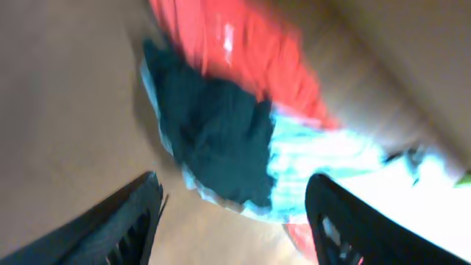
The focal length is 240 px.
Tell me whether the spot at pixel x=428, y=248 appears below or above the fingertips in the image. below
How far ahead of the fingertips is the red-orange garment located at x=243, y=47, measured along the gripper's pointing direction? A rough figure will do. approx. 32 cm
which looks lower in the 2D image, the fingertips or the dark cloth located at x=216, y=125 the fingertips
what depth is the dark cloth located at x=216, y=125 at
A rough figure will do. approx. 34 cm
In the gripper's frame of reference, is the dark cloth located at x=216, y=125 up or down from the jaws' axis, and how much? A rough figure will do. down: 6 cm
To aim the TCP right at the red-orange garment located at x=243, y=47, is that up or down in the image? up
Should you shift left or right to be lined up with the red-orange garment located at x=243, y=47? right
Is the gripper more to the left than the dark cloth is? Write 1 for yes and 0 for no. 0
